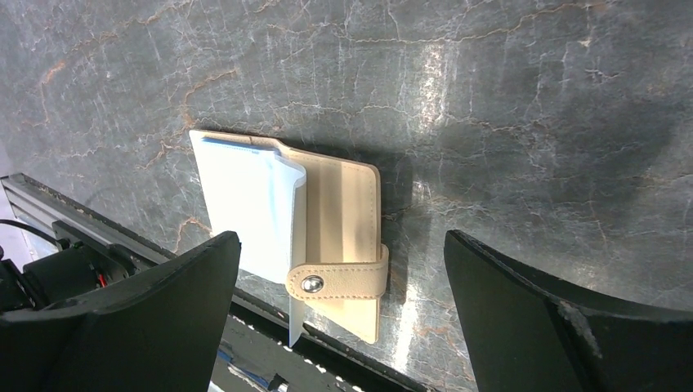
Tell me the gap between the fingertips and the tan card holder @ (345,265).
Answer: 16 mm
